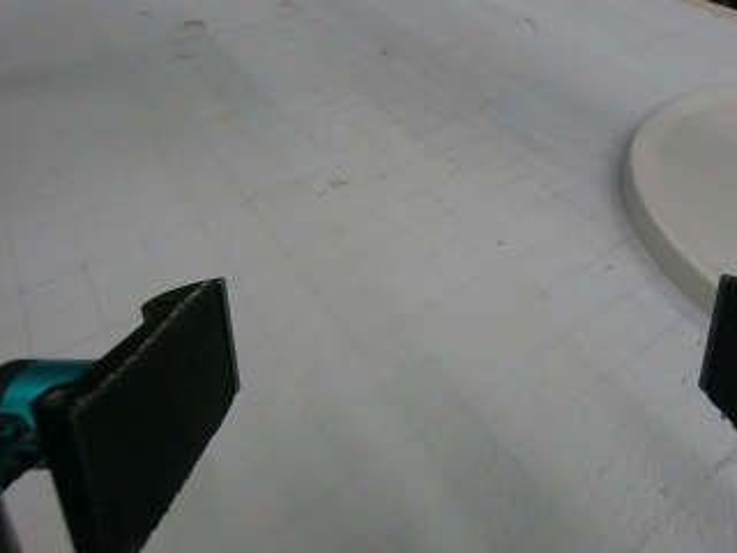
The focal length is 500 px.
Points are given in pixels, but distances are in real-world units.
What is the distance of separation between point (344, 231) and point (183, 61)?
0.689 ft

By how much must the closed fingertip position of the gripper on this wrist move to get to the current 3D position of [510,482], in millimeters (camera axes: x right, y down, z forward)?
(21, 52, 27)

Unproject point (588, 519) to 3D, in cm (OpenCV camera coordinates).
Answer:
(5.9, 6.5, 12.9)

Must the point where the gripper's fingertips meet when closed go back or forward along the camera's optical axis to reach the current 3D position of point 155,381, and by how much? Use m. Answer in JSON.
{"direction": "back", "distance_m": 0.044}

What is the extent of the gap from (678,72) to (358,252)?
24.7cm

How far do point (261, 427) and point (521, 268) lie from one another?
0.366 feet

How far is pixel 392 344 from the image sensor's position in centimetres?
17.4

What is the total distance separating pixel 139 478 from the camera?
64 mm

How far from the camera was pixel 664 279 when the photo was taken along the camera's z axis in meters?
0.183

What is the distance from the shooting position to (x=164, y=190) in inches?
9.65

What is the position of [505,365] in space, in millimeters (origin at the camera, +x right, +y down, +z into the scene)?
(46, 30, 164)

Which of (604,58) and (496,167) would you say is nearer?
(496,167)

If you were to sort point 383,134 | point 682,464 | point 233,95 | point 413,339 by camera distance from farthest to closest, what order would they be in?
point 233,95
point 383,134
point 413,339
point 682,464

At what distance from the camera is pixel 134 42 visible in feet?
1.207

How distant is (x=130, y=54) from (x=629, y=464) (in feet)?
1.249

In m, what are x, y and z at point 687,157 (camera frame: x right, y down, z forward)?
(0.146, -0.054, 0.215)

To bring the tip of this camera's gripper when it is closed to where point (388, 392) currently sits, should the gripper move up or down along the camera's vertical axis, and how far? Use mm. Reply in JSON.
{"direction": "down", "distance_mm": 31}

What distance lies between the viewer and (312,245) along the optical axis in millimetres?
211

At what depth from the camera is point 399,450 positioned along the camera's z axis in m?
0.148

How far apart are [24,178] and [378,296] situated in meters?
0.193

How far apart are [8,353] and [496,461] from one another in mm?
169

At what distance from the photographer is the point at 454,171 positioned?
0.787 ft

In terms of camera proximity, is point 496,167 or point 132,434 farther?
point 496,167

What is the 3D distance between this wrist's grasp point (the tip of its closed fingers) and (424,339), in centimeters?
6.5

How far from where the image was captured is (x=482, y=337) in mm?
172

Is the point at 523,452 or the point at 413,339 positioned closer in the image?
the point at 523,452

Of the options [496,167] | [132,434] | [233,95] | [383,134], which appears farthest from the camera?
[233,95]
